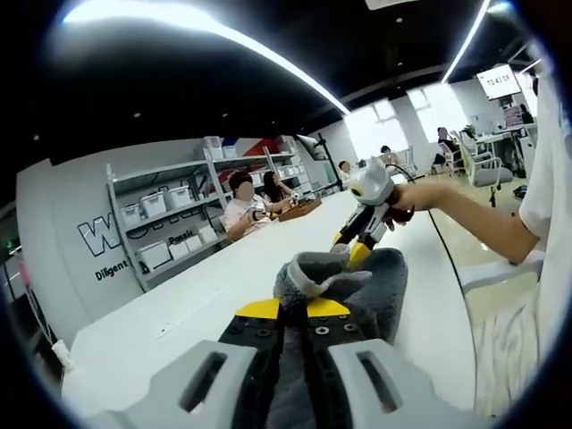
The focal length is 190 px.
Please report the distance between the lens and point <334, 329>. 2.8 inches
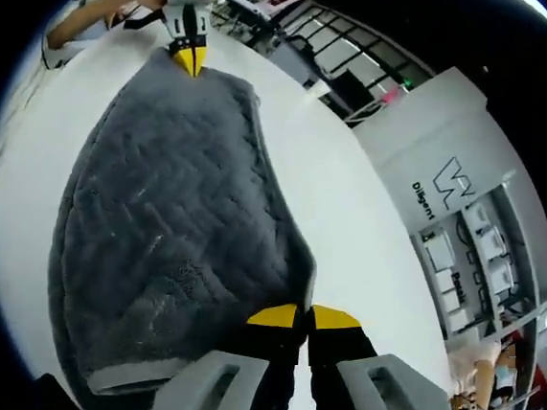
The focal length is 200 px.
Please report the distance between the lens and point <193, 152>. 6.2 inches
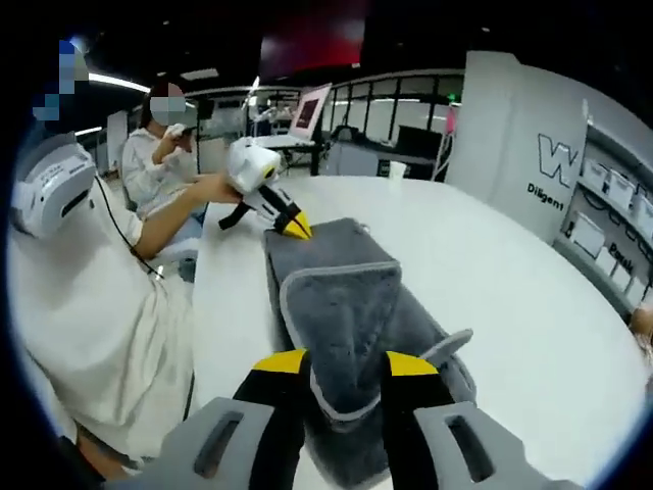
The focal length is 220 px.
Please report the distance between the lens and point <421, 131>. 118.7 inches
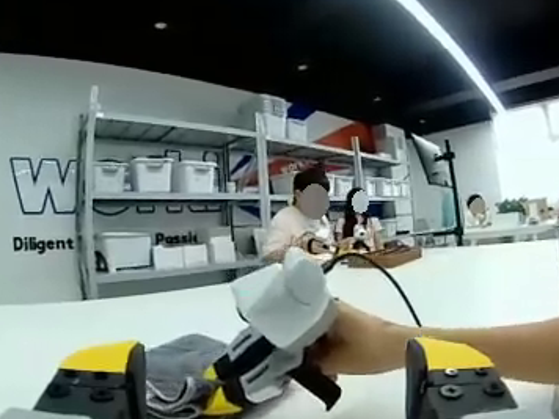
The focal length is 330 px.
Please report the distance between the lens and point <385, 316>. 27.5 inches
